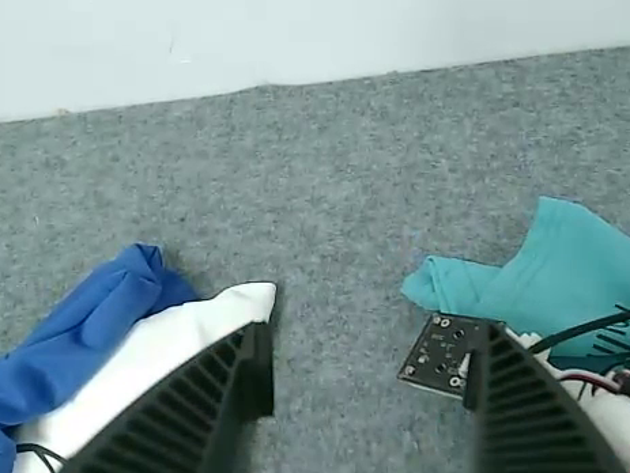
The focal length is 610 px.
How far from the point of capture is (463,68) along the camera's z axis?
500mm

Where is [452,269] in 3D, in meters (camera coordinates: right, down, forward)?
(0.087, 0.021, 0.390)

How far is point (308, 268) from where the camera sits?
420 mm

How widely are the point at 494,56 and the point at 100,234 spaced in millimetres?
343

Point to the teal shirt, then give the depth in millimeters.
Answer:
(570, 271), 371 millimeters

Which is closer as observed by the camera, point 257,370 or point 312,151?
point 257,370

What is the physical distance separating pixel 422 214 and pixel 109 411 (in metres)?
0.238

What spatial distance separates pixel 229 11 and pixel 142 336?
257 mm

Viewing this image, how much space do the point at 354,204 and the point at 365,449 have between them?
6.75 inches

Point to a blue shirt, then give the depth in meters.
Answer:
(65, 347), 0.336 meters

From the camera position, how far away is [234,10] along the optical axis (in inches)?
18.36

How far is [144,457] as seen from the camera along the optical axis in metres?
0.092

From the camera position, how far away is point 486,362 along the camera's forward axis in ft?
0.376

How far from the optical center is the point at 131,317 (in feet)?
1.171

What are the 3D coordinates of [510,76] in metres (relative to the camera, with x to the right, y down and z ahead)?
(0.154, -0.126, 0.487)

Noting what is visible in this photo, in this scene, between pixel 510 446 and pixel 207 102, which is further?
pixel 207 102

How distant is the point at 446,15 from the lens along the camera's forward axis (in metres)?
0.471

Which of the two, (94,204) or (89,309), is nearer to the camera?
(89,309)

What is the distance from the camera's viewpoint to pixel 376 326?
1.280 feet
